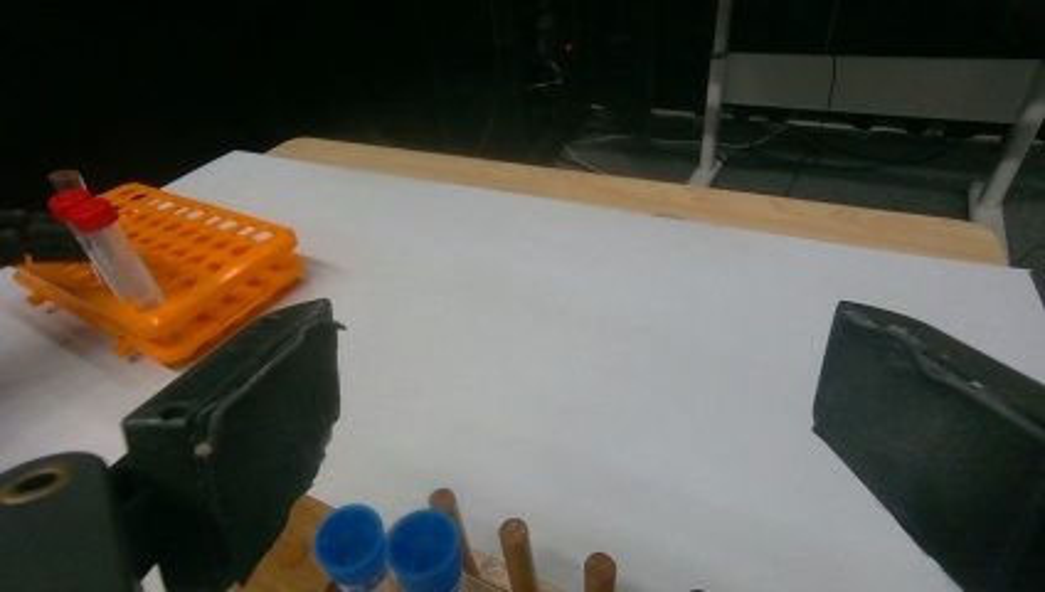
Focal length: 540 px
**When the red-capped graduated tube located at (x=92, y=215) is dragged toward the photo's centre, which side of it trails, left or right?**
left

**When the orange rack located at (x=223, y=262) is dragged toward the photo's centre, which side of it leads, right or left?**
right

